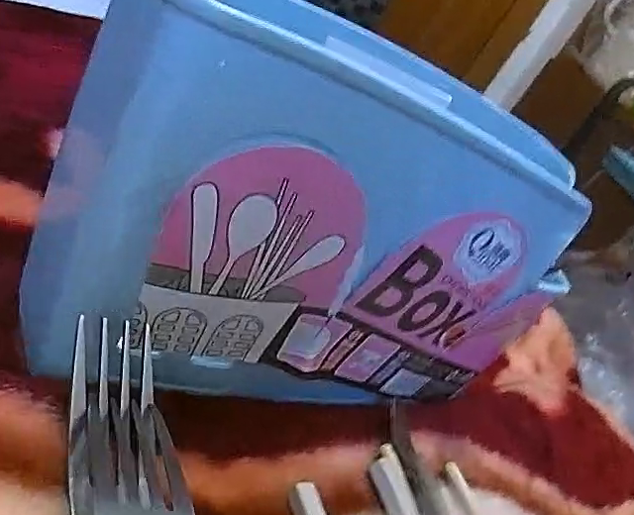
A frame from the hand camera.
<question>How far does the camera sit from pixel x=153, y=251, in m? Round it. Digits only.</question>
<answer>0.14</answer>
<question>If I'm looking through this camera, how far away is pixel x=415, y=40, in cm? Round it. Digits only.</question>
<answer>142</answer>
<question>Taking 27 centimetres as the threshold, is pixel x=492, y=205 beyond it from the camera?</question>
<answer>No.</answer>
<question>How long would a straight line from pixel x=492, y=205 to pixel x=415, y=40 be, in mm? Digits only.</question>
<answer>1367</answer>
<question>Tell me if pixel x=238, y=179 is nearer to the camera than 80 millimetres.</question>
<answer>No.</answer>
